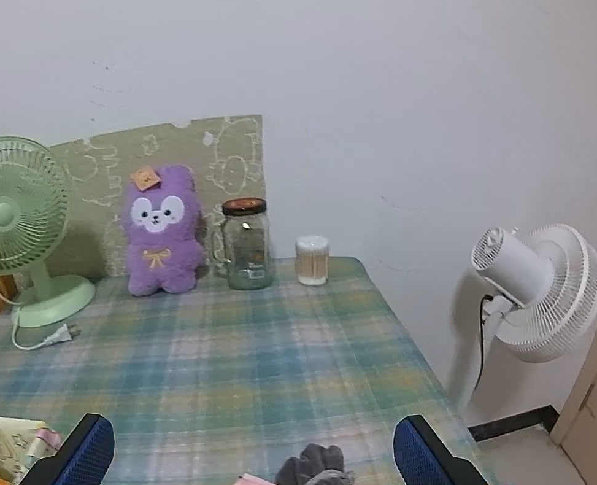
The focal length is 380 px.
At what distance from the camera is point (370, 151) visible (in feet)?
2.252

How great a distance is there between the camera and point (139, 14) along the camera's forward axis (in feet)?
1.754

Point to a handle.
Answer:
(216,244)

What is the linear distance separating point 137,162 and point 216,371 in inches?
16.19

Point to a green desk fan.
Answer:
[11, 225]

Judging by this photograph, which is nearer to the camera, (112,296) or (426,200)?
(112,296)

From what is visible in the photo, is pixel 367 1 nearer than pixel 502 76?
Yes

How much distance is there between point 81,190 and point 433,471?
27.96 inches

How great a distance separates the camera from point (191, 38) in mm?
569

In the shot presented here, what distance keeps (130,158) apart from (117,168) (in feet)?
0.098

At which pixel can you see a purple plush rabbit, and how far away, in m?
[161,237], 0.577 m

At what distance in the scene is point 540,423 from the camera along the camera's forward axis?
1.104m

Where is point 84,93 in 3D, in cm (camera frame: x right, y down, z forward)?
(-36.4, -28.6, 56.2)

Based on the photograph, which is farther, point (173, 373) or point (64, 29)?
point (64, 29)

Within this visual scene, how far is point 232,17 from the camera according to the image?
56.9 cm

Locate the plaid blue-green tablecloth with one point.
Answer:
[232, 347]

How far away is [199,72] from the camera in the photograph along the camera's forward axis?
0.593 metres

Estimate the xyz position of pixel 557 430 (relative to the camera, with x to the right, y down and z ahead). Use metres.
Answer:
(0.974, 0.604, 1.011)

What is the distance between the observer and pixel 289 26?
1.934 ft

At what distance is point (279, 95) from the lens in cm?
63.0

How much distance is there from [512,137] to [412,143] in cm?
25.3
